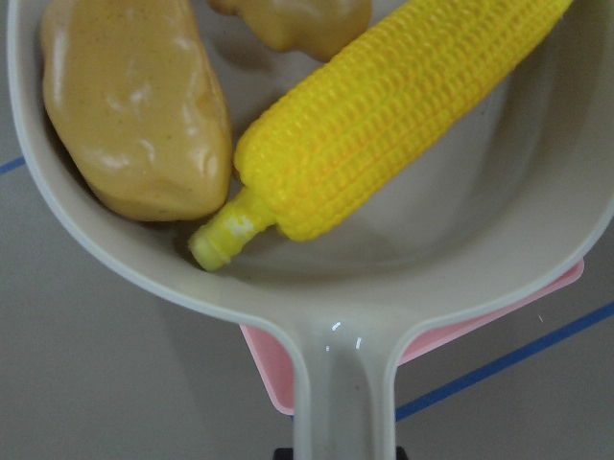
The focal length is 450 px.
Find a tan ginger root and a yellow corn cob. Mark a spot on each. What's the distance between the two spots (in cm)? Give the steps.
Tan ginger root: at (297, 19), depth ≈ 17.1 cm
Yellow corn cob: at (385, 105), depth ≈ 15.6 cm
Difference across the image ≈ 4.8 cm
Depth difference = 17.1 - 15.6 = 1.5 cm
Total distance = √(difference across the image² + depth difference²) = √(4.8² + 1.5²) = 5.0 cm
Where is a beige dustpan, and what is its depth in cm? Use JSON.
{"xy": [346, 384], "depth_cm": 13.7}
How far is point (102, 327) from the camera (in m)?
0.436
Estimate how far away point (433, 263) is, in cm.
18.3
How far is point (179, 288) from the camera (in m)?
0.138
